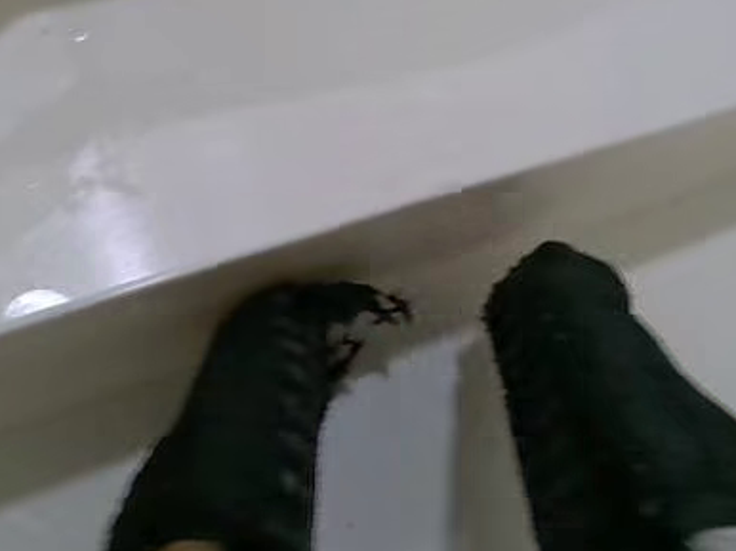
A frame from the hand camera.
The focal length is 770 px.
range to point column 330, row 286: 9 cm
d(point column 586, row 353, point column 330, row 286): 3 cm
point column 187, row 416 range from camera: 7 cm
